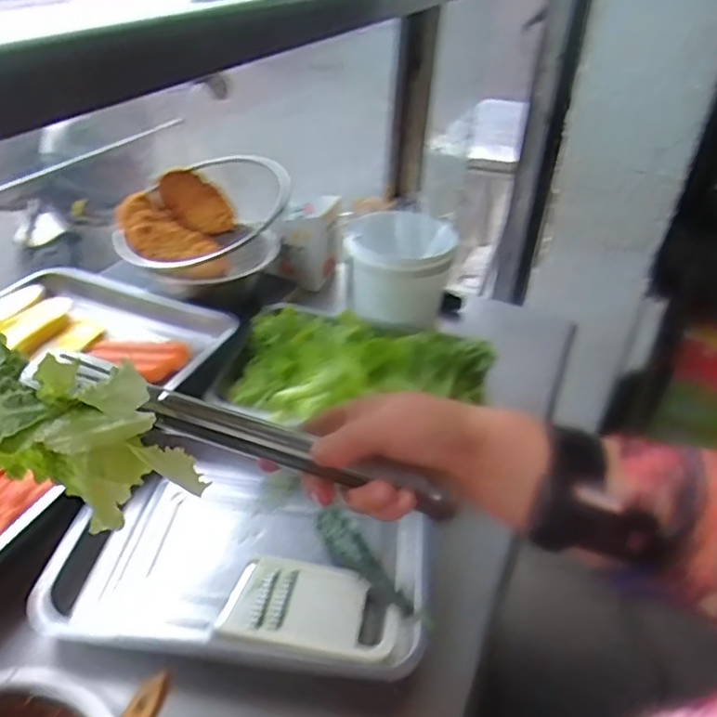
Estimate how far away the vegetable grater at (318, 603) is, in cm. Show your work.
Edge pixels: (230, 593), (398, 628)
Physical span ≈ 16.3 cm
Span in pixels = √((398 − 230)² + (628 − 593)²) = 172 px
Focal length ≈ 600 px
Depth = focal length × physical span ÷ span in pixels = 600 × 16.3 ÷ 172 = 56.9 cm
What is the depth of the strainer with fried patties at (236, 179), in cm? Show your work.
Edge pixels: (133, 265), (275, 161)
Physical span ≈ 26.7 cm
Span in pixels = √((275 − 133)² + (265 − 161)²) = 176 px
Depth = focal length × physical span ÷ span in pixels = 600 × 26.7 ÷ 176 = 91.0 cm
